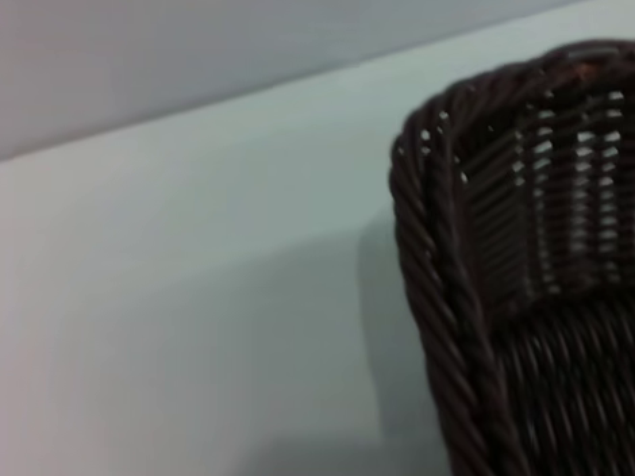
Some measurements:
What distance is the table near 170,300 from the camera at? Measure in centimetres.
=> Roughly 48.0 centimetres
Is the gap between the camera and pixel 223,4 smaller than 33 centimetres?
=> No
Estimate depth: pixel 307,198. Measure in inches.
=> Roughly 20.0 inches
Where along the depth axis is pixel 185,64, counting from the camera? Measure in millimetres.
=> Roughly 522 millimetres
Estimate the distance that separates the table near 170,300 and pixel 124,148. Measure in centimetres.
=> Roughly 12.4 centimetres
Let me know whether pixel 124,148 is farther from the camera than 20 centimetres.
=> Yes
